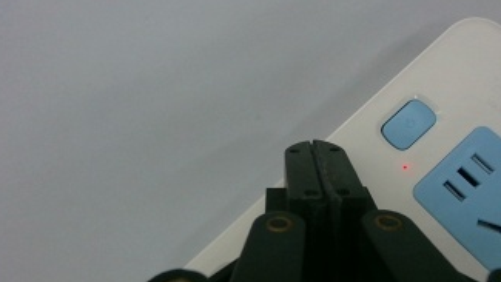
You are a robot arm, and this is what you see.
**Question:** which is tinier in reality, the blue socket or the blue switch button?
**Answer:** The blue switch button

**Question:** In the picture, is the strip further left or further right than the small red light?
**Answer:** Right

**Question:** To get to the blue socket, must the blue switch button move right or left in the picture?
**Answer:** Right

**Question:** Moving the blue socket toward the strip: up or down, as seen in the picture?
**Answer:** Up

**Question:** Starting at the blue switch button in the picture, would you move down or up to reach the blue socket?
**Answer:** Down

